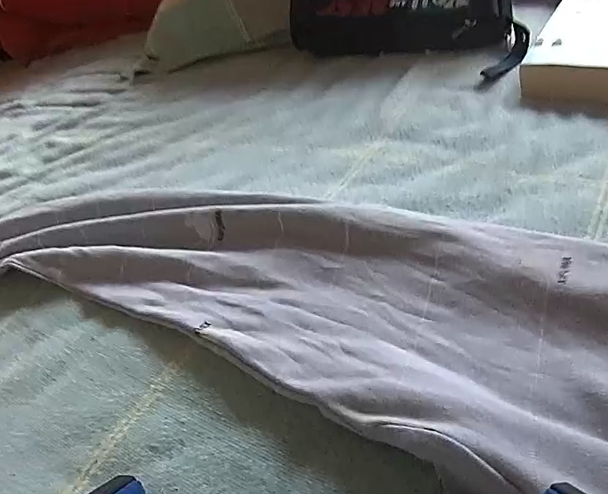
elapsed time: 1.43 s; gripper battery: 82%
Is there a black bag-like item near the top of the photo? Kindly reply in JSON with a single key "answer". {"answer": "yes"}
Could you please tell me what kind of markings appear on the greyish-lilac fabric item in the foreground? Small dark printed markings
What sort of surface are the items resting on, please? A pale green, cloth-covered surface
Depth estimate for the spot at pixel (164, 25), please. About 0.699 m
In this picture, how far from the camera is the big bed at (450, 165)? About 0.372 m
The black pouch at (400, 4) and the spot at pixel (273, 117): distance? About 0.163 m
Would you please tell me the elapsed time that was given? 1.43 s
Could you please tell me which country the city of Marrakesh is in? Marrakesh is in Morocco.
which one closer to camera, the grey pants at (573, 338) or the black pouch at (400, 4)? The grey pants
